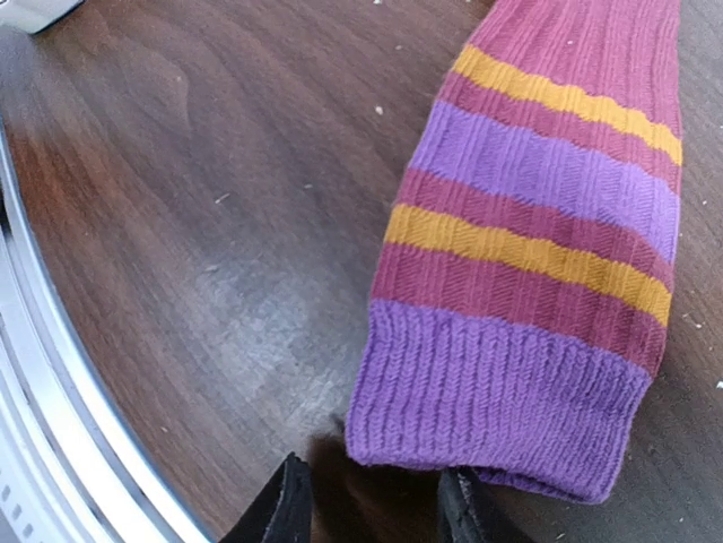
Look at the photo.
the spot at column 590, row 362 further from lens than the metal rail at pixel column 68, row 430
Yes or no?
no
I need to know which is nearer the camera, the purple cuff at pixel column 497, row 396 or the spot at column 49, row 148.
purple cuff at pixel column 497, row 396
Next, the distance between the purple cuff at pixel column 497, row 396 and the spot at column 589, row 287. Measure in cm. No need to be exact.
4
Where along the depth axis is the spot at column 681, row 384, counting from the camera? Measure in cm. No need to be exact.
9
